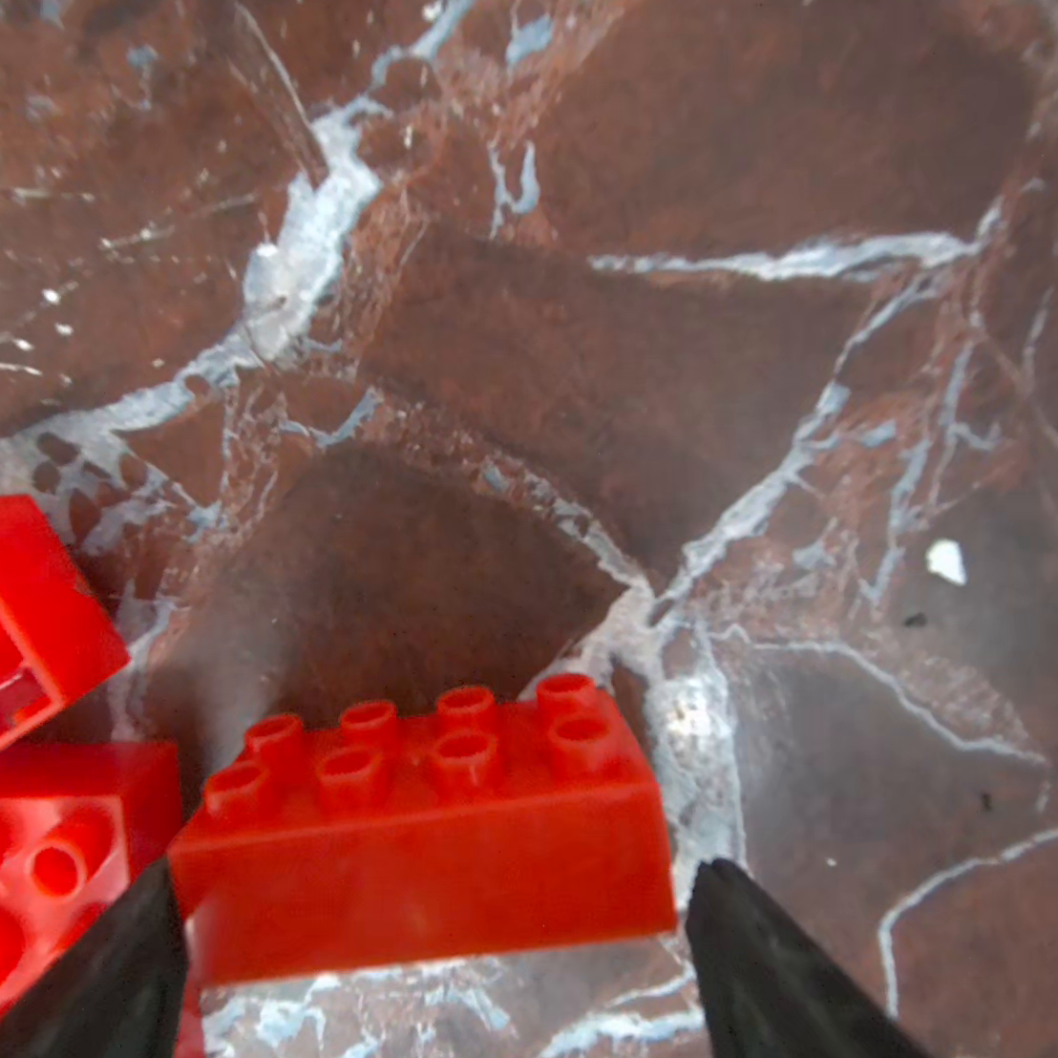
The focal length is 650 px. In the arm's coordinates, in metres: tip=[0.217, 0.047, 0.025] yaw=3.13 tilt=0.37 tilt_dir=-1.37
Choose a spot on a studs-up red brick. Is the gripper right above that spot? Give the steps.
Studs-up red brick: pixel (467, 831)
Where the gripper would land: (425, 887)
Offset right in the image ≈ 0.006 m
Offset up in the image ≈ 0.015 m
Image right, in the arm's axes = (cos(yaw), sin(yaw)) = (cos(3.13), sin(3.13)) = (-1.000, 0.012)
Image up, in the arm's axes = (-sin(yaw), cos(yaw)) = (-0.012, -1.000)
Move = offset right × image right + offset up × image up = 0.006 × (-1.000, 0.012) + 0.015 × (-0.012, -1.000) = (-0.006, -0.015) m
Target = tip + move = (0.217, 0.047) + (-0.006, -0.015) = (0.211, 0.032) m
Distance to move = √((-0.006)² + (-0.015)²) = 0.016 m
Lined up (within 0.02 m)? 0.016 < 0.02, so yes
